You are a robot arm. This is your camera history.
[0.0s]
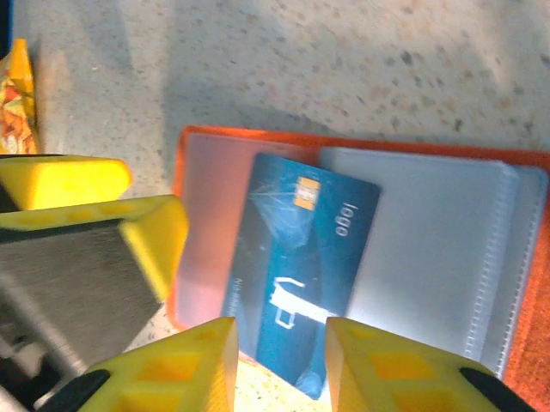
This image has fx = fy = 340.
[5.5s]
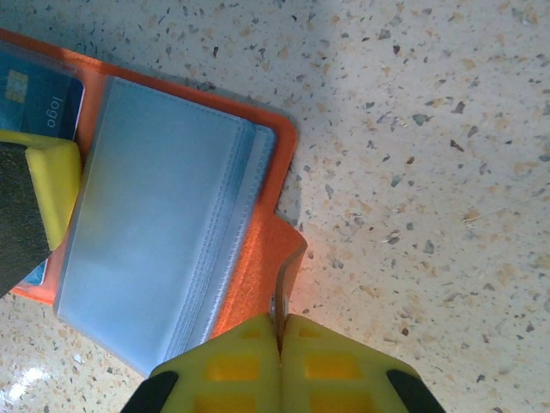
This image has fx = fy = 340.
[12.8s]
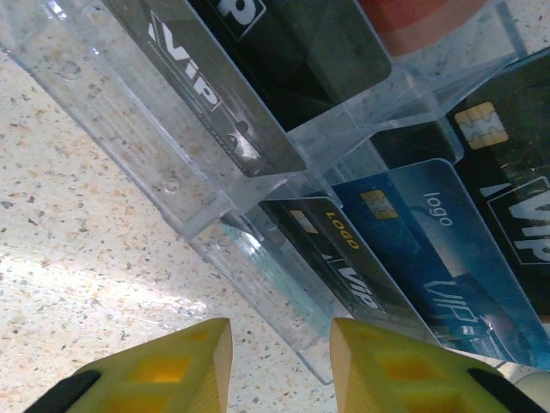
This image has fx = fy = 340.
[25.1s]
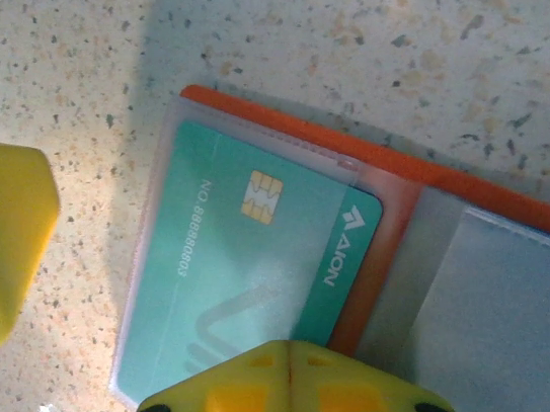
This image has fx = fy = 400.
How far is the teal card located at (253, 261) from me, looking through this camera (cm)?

about 9.4 cm

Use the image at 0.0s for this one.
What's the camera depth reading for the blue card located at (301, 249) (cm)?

about 12.7 cm

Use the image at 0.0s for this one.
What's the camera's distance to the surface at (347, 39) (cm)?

about 12.7 cm

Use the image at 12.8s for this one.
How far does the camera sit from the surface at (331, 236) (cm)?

about 11.1 cm

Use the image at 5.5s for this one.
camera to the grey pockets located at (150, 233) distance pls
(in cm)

about 11.9 cm

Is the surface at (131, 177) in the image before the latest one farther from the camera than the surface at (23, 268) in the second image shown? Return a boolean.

true

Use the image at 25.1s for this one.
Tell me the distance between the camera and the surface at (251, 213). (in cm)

about 9.4 cm

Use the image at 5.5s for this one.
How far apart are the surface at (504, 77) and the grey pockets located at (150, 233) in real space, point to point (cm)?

about 11.6 cm

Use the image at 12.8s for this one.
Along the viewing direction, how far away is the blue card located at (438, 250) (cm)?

about 10.0 cm

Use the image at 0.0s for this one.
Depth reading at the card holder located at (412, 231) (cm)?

about 11.0 cm

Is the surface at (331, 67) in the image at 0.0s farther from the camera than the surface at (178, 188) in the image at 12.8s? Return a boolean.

false

